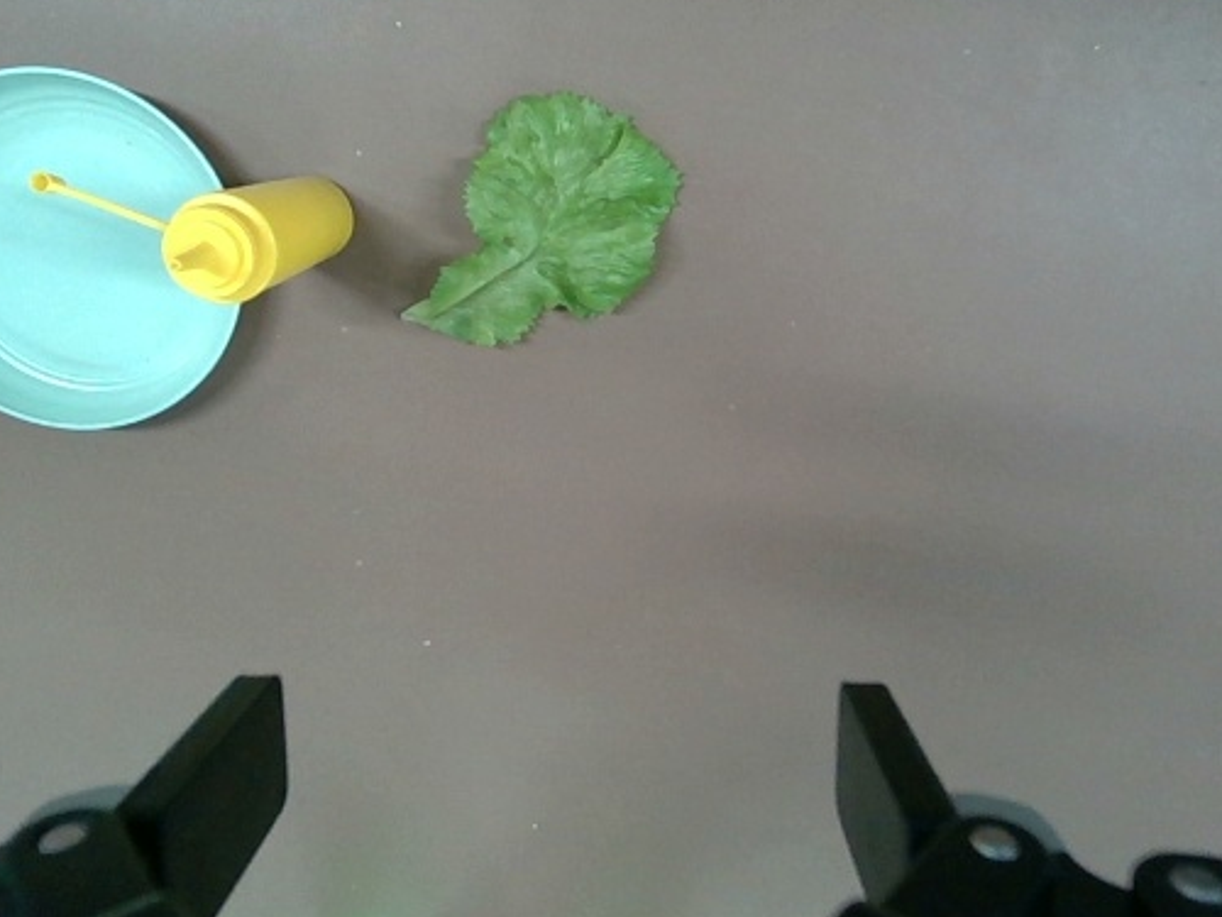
the green lettuce leaf camera depth: 52.8 centimetres.
the green lettuce leaf breadth: 11.0 centimetres.
real distance the mint-green plate at (42, 299) to the green lettuce leaf at (568, 196): 30.6 centimetres.
